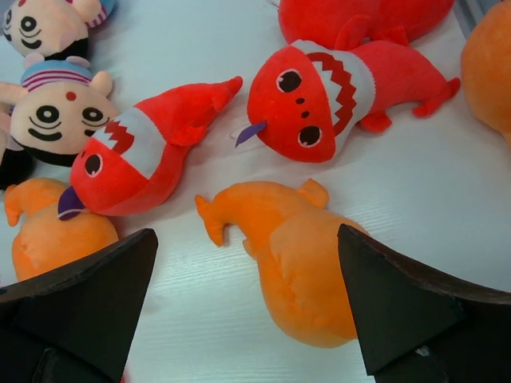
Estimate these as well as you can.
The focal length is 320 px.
**Question:** If the arm on the image's right takes whichever of the two is further right, which does it take, the orange toy at (49, 242) or the tail fin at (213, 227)?
**Answer:** The tail fin

**Question:** If the tail fin tows the red toy at (126, 171) behind it, which way is the pair heading in the image, right or left?
**Answer:** Right

**Question:** If this photo were printed on thin paper and viewed through the back against a light, would the red toy at (126, 171) appear to the left or right of the orange toy at (49, 242)?
**Answer:** Left

**Question:** If a banner gradually covered the image from the bottom up, which of the orange toy at (49, 242) or the red toy at (126, 171) would be hidden first?
**Answer:** The orange toy

